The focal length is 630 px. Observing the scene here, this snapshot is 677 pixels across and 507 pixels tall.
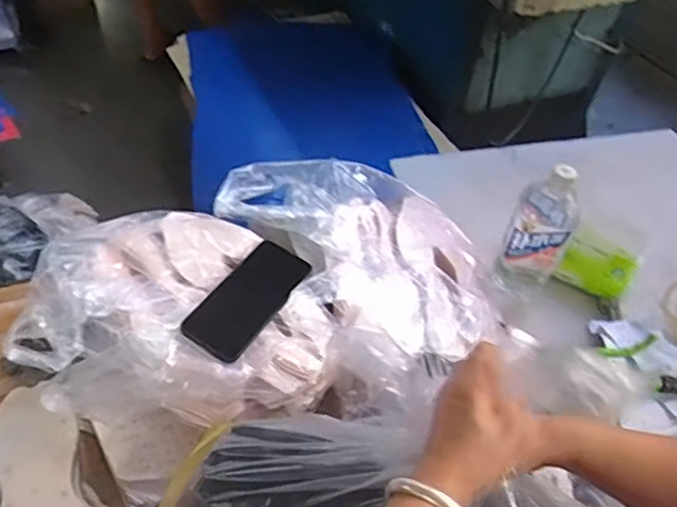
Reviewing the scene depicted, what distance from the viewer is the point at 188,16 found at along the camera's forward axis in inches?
85.40

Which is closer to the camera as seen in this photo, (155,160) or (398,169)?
(398,169)

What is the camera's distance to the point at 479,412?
1.446 ft

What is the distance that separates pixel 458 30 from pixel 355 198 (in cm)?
97.5

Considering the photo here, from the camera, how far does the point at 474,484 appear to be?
0.43m

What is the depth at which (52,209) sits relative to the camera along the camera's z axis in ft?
5.47

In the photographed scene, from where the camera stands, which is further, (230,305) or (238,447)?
(230,305)

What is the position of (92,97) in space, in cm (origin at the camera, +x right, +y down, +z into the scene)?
(-86.6, -54.9, 220.4)

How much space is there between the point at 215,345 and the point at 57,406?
1.453 feet

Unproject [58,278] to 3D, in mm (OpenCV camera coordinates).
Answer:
(-313, 28, 699)

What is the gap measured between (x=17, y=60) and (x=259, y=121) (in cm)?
107.5

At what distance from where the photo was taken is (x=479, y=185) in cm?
111.8

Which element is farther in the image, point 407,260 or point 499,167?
point 499,167

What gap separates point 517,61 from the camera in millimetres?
1752

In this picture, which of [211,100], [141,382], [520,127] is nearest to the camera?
[141,382]

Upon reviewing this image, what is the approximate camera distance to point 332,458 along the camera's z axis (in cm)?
53.0

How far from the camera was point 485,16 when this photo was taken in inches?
59.05

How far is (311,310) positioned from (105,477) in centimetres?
29.7

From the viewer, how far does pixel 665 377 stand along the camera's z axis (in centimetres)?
79.4

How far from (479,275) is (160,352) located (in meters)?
0.41

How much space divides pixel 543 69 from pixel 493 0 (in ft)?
1.59

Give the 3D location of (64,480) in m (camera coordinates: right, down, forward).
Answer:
(-0.277, 0.230, 0.634)

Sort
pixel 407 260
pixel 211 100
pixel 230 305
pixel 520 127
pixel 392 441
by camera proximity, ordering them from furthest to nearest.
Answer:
1. pixel 520 127
2. pixel 211 100
3. pixel 230 305
4. pixel 407 260
5. pixel 392 441
